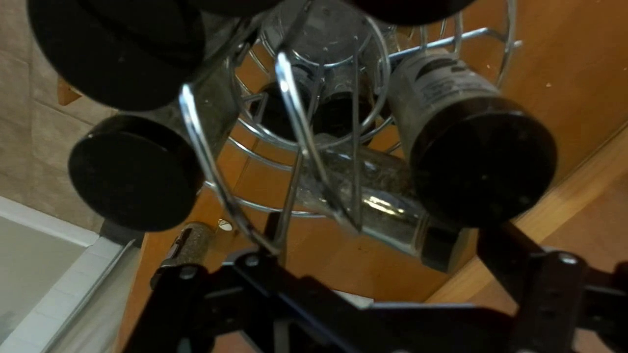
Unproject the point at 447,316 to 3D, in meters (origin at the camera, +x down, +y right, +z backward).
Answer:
(0.035, 0.034, -0.092)

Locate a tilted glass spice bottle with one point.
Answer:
(382, 203)

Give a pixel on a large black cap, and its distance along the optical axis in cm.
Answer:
(483, 162), 12.1 cm

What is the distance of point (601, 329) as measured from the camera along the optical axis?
115 mm

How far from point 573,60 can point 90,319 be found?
63.51 inches

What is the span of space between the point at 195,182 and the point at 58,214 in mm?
1957

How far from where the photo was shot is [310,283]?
0.316 ft

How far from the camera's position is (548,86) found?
330mm

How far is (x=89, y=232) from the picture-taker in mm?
1733

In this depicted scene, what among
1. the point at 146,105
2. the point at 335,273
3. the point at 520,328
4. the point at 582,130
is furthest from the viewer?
the point at 335,273

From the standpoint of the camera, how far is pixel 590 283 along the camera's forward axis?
11.0cm

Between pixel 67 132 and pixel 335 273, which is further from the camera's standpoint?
pixel 67 132

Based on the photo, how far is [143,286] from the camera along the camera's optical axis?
54.1 cm

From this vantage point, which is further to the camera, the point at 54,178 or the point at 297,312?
the point at 54,178

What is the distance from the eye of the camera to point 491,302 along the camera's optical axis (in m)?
0.408

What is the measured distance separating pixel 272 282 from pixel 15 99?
1.713 meters

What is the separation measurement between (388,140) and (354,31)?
0.403ft

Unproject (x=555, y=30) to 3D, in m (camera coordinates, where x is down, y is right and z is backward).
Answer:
(-0.125, 0.201, -0.303)

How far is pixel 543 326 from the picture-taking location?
0.256 feet
